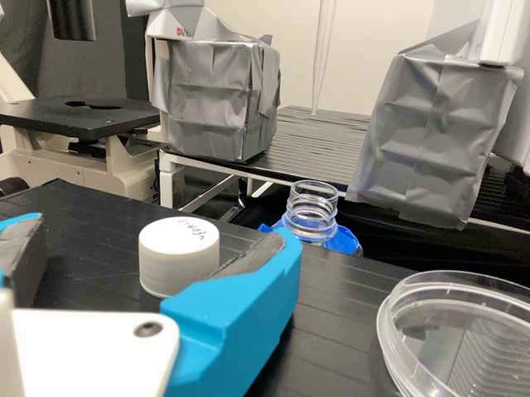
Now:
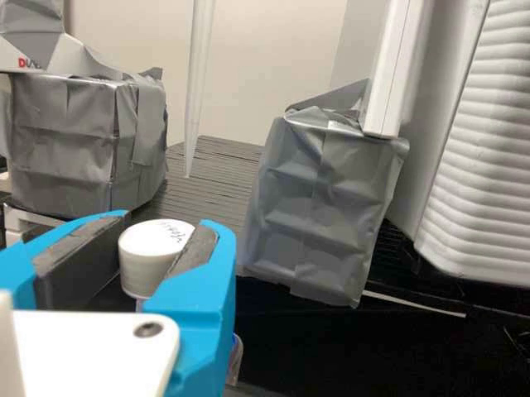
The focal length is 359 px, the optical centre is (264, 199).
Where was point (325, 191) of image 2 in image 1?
[439, 120]
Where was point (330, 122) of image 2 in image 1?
[446, 56]
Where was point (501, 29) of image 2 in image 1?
out of view
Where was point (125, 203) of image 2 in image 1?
[250, 148]
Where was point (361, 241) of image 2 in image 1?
[472, 165]
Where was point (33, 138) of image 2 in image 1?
[185, 94]
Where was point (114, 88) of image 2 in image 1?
[250, 46]
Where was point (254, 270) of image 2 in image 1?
[367, 195]
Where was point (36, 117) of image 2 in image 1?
[188, 76]
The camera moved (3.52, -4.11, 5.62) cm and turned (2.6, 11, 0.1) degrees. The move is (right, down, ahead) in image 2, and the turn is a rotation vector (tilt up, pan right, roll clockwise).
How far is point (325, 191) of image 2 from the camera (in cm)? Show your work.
Same point in image 1: (439, 120)
Lens distortion: small
Without the rotation = (439, 120) rotated by (-2.6, -11, -0.1) degrees = (359, 142)
Shift in y = 142 - 191 = -49 px
Pixels from centre = 142 - 199 = -57 px
Depth = (focal length * move down - pixels from centre * move ahead) / shift = (359 * (-4.11) - (-57) * 5.62) / (-49) = (-1475.49 - (-320.34)) / (-49) = -1155.15 / (-49) = 23.6 cm
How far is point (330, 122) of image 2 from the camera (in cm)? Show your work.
Same point in image 1: (446, 56)
Lens distortion: small
Without the rotation = (446, 56) rotated by (-2.6, -11, -0.1) degrees = (364, 84)
Shift in y = 84 - 122 = -38 px
Pixels from centre = 84 - 199 = -115 px
Depth = (focal length * move down - pixels from centre * move ahead) / shift = (359 * (-4.11) - (-115) * 5.62) / (-38) = (-1475.49 - (-646.3)) / (-38) = -829.19 / (-38) = 21.8 cm
